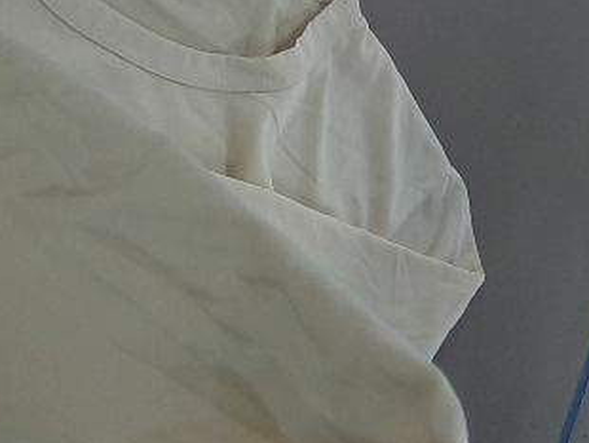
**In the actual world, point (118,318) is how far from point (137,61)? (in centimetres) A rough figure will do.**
19 centimetres

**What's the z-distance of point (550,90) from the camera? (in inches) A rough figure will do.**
22 inches

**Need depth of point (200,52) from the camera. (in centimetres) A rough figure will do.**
44 centimetres

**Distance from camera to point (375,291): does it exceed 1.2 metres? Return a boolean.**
false

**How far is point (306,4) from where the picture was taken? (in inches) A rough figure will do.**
18 inches

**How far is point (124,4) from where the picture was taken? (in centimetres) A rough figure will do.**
41 centimetres

